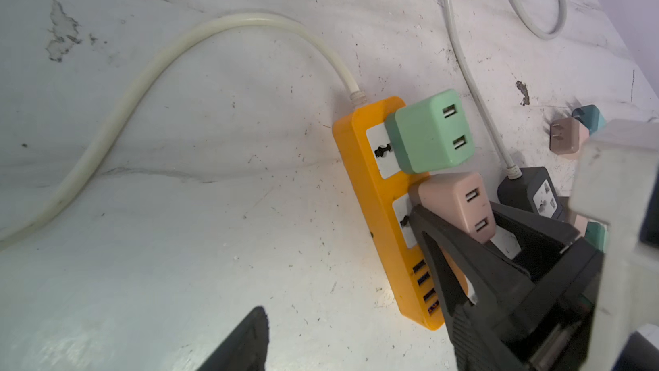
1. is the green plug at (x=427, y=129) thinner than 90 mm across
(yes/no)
Yes
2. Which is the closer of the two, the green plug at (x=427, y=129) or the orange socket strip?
The green plug
